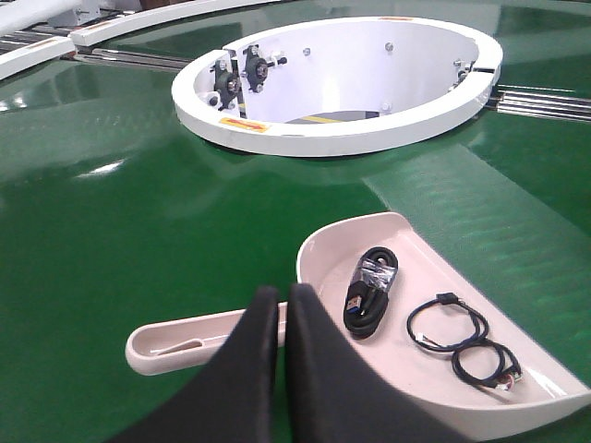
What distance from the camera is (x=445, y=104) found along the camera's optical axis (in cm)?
64.9

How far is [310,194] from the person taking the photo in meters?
0.564

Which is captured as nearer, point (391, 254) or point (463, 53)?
point (391, 254)

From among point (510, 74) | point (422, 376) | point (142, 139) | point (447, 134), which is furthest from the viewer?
point (510, 74)

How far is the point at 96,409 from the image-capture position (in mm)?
349

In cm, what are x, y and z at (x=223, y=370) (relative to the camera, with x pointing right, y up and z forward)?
(-1.1, -3.0, 8.2)

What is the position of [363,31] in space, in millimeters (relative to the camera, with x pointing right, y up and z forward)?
(191, 407, 1098)

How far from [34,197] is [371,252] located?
0.466 metres

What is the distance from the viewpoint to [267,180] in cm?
60.1

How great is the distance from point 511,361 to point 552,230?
0.187 metres

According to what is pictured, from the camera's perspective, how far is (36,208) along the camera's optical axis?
599mm

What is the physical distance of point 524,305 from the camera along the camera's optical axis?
1.287ft

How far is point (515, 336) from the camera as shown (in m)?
0.364

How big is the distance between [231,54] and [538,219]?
2.361ft

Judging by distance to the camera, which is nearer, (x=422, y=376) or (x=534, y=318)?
(x=422, y=376)

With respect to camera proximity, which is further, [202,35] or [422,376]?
[202,35]

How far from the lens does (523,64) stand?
872 mm

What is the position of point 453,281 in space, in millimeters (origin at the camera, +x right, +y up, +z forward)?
(157, -74, 421)

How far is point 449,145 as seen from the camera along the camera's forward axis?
628 millimetres

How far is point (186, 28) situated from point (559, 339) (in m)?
1.318

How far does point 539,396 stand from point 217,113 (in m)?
0.547

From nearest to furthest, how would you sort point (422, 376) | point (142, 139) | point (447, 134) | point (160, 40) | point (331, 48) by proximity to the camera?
point (422, 376) → point (447, 134) → point (142, 139) → point (331, 48) → point (160, 40)

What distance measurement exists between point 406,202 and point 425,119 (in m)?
0.155
